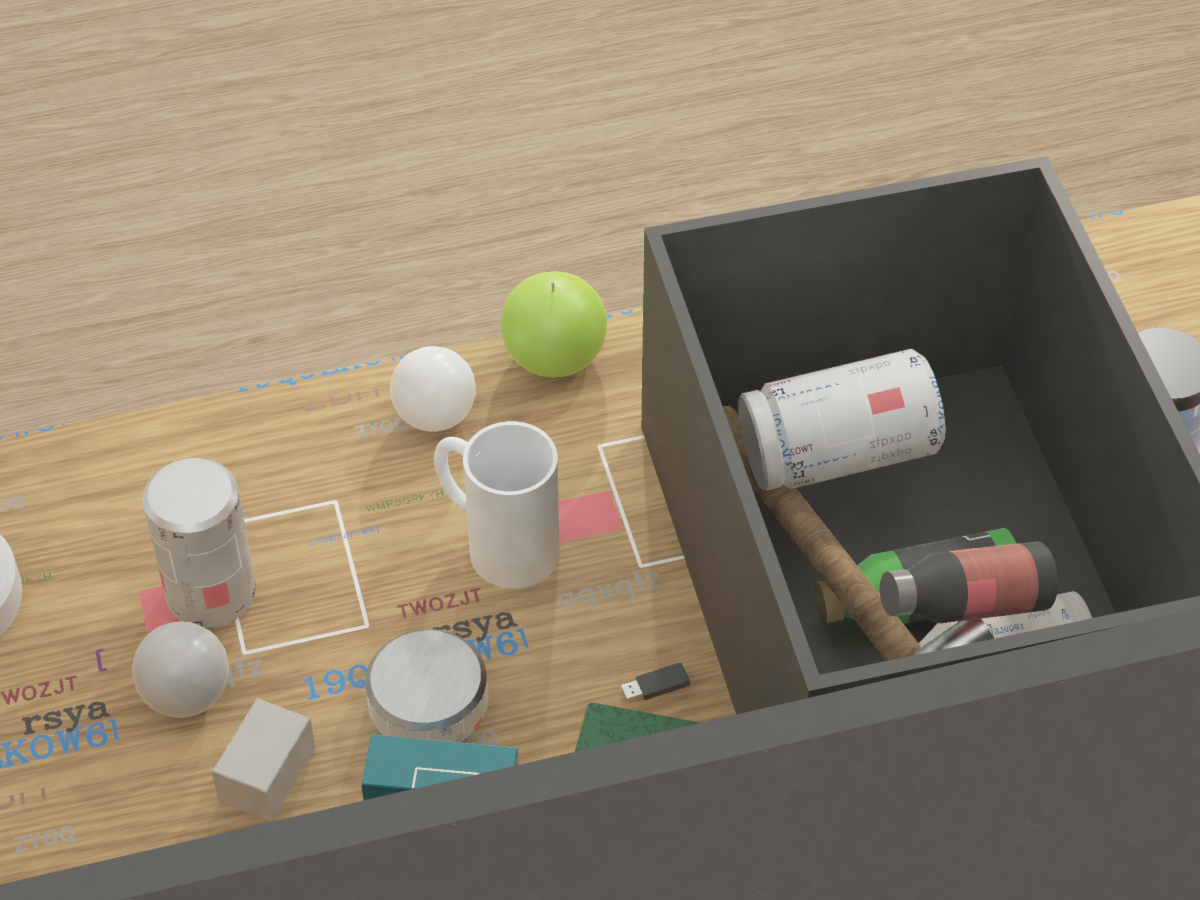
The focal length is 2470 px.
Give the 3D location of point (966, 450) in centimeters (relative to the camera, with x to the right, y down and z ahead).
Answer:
(28.0, 0.0, 188.6)

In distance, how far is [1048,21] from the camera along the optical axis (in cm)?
319.0

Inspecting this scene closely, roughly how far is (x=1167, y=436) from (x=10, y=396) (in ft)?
5.13

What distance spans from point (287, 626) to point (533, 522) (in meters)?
0.20

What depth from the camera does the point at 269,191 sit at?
118.07 inches

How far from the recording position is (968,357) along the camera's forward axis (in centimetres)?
192.1

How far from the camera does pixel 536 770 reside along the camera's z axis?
1.05 meters

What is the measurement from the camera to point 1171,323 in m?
1.97

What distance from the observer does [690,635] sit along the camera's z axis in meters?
1.78

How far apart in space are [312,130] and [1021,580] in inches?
64.16

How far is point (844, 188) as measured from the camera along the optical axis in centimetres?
299.9

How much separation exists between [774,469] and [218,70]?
1.60 m

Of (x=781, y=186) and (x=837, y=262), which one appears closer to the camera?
(x=837, y=262)

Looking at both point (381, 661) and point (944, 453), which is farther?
point (944, 453)

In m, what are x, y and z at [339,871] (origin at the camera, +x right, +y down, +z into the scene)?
(-0.110, 0.178, 1.041)

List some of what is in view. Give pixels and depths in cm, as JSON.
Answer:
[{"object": "bottle", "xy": [973, 584], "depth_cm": 163.6}, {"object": "block", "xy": [264, 760], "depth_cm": 167.0}]

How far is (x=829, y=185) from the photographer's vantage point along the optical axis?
3003 millimetres

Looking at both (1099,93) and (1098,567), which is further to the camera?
(1099,93)
